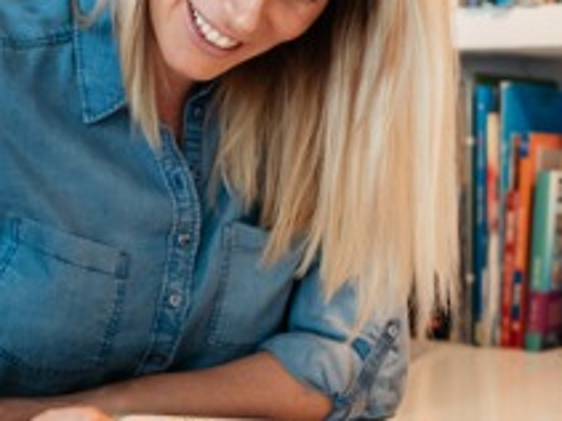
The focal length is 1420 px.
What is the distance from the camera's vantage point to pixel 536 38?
1.46 meters

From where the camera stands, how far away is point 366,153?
120cm

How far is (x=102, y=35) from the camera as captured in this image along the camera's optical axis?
108 centimetres

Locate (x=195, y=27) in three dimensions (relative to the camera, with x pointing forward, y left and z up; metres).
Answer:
(1.06, 0.06, 0.14)

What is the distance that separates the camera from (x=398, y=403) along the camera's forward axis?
1248 mm

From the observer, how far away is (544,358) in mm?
1502

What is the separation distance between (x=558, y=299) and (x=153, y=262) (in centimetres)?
61

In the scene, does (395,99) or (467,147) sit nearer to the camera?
(395,99)

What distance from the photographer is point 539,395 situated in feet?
4.34

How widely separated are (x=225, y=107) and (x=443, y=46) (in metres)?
0.18

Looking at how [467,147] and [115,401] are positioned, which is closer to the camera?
[115,401]

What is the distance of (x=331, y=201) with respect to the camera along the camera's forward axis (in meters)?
1.18

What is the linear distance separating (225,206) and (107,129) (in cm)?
12

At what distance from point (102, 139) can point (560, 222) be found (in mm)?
640

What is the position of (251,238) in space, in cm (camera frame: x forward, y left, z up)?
(115, 2, -2)

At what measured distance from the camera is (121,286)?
3.55 feet

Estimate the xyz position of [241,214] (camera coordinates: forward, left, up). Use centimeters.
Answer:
(115, 3, 0)

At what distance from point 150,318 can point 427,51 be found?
0.31 m

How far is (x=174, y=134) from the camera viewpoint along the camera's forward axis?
1.14 m

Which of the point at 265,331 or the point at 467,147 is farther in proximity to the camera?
the point at 467,147

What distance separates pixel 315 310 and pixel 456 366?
0.32 meters
